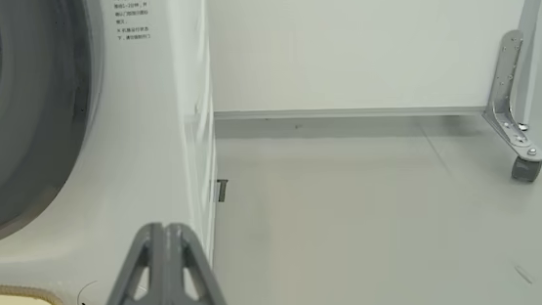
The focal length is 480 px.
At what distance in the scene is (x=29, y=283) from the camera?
524mm

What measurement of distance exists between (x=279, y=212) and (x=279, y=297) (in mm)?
208

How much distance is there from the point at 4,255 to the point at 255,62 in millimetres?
655

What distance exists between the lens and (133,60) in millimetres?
402

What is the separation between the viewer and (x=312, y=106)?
1079 mm

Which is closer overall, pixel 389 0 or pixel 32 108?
pixel 32 108

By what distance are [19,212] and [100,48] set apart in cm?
17.3

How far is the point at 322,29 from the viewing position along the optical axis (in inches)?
38.95

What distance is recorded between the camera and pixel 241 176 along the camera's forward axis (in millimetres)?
1000

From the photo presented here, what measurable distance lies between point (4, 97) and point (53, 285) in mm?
262

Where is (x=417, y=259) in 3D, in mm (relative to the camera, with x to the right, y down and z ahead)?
(217, 165, 803)

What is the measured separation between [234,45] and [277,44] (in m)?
0.083

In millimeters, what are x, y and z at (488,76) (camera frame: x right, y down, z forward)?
(405, -142, 1066)

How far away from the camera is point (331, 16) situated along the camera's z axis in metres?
0.978

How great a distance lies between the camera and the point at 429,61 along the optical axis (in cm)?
103.9

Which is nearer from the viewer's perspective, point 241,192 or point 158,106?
point 158,106

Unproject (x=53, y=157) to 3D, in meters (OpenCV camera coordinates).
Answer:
(-0.184, 0.003, 0.386)

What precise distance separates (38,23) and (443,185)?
81.4 centimetres

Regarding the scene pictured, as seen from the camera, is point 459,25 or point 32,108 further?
point 459,25

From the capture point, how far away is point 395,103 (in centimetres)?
108.5

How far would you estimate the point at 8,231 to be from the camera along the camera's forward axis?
0.426 metres
